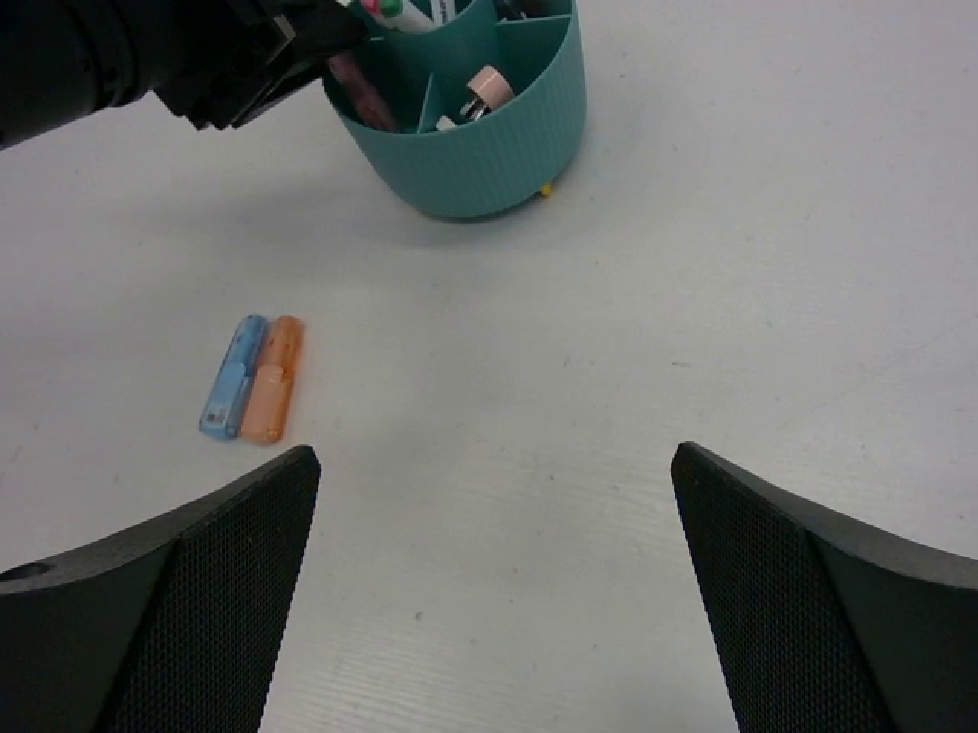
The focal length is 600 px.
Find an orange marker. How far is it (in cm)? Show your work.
Pixel: (266, 413)
Endpoints: (259, 442), (290, 316)
Apparent span = sqrt((290 - 259)^2 + (442 - 316)^2) = 130 px
Actual span ≈ 8.5 cm
Distance = focal length * actual span / apparent span = 600 * 8.5 / 130 = 39.2 cm
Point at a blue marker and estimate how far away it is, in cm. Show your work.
Pixel: (222, 416)
Endpoints: (215, 438), (256, 315)
Apparent span = sqrt((256 - 215)^2 + (438 - 315)^2) = 130 px
Actual span ≈ 8.4 cm
Distance = focal length * actual span / apparent span = 600 * 8.4 / 130 = 38.8 cm
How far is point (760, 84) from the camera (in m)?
0.382
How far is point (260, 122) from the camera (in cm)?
48.0
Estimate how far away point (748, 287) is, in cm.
33.5
